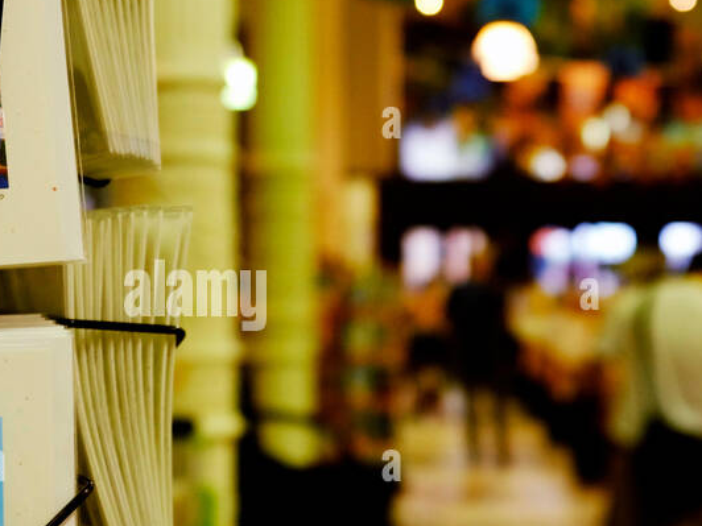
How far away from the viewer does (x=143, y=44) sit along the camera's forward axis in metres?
0.87

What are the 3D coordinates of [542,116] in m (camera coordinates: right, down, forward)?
(2.04, -1.56, 14.62)

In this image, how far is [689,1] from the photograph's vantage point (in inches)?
355

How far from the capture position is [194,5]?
2421 millimetres

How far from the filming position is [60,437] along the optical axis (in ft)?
2.48

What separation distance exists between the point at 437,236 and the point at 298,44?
9.48 meters

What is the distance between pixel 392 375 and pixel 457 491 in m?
1.81

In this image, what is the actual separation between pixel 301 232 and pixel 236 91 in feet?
2.07

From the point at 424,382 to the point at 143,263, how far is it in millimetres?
13914

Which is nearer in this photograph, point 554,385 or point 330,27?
point 330,27

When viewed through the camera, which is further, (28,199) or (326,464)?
(326,464)

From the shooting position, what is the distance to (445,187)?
15.0 m

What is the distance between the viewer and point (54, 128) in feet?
2.55

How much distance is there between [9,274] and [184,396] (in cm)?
189

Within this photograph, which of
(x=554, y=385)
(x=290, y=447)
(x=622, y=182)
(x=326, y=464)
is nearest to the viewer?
(x=326, y=464)

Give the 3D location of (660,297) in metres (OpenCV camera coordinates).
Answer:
(1.20, 0.14, 5.33)

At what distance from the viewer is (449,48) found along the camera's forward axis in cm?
1491

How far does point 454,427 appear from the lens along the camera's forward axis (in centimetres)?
1402

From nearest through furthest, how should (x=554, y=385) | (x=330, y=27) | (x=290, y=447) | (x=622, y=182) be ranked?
(x=290, y=447) → (x=330, y=27) → (x=554, y=385) → (x=622, y=182)

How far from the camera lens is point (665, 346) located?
5220 millimetres

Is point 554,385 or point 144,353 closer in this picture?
point 144,353

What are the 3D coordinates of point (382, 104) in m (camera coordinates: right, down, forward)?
(0.24, -1.27, 10.83)
